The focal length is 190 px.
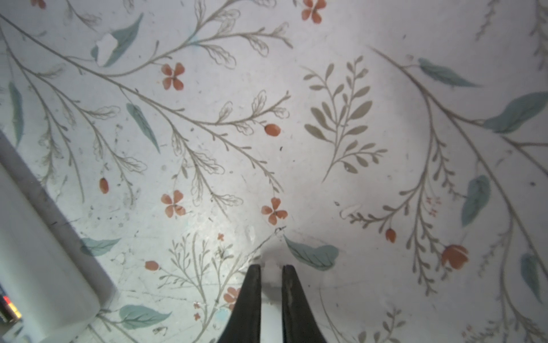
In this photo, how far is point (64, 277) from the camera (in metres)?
0.102

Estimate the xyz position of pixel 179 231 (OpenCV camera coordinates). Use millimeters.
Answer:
(-51, 33, 104)

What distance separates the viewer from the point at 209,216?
102mm

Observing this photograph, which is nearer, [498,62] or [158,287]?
[498,62]

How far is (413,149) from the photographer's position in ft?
0.294

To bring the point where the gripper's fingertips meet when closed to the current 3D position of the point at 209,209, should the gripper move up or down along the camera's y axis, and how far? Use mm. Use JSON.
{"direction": "up", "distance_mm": 29}

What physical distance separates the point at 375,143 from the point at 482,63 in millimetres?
55

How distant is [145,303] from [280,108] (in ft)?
0.415

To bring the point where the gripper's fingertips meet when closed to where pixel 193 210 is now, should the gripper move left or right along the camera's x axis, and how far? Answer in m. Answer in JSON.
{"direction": "left", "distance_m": 0.041}

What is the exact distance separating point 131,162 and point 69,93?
0.164 feet

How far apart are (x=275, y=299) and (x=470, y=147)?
11.6 centimetres

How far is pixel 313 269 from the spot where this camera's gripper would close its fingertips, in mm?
23

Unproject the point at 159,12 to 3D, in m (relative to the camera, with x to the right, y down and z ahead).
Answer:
(-0.057, -0.074, 0.097)

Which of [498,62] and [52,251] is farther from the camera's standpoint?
[52,251]

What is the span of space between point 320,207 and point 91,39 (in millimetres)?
147

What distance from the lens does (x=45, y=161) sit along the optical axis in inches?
4.31

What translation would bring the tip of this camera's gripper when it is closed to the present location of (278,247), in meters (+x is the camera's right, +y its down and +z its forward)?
(0.004, -0.011, 0.005)

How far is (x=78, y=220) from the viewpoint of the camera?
11.0 centimetres

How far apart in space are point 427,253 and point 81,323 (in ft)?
0.588

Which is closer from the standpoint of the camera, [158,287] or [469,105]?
[469,105]

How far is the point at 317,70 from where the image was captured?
0.092 meters

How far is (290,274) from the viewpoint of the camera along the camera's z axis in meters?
0.083

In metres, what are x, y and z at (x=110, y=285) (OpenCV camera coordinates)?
(-0.094, 0.064, 0.111)

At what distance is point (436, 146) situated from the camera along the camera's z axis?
0.089 meters

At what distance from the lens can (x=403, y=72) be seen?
0.088 metres
